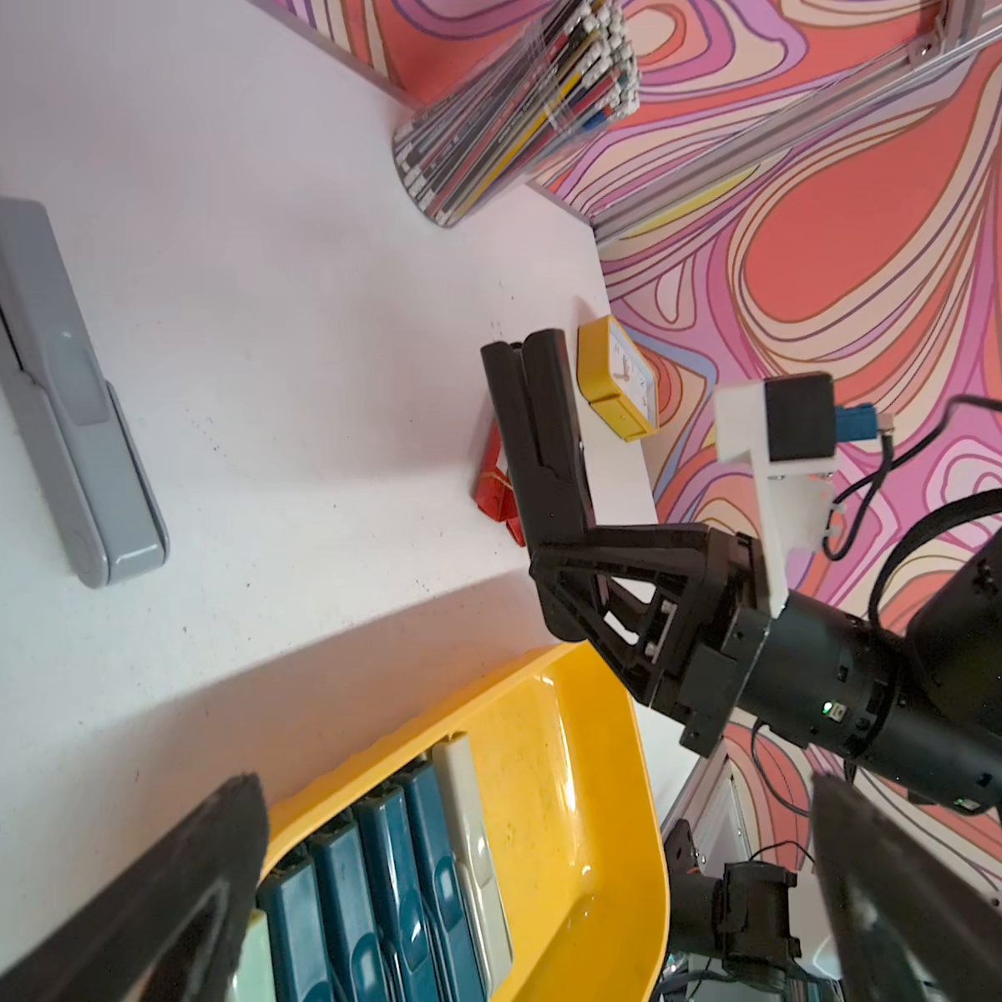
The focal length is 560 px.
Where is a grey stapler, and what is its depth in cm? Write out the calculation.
Position in the image: (12, 269)
Opposite edges: (11, 405), (99, 371)
Apparent span = sqrt((99 - 11)**2 + (405 - 371)**2) = 94 px
Real span ~ 3.5 cm
Distance from the camera = focal length * real span / apparent span = 560 * 3.5 / 94 = 20.9 cm
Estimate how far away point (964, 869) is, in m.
0.685
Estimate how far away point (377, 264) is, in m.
0.416
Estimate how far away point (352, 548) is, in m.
0.348
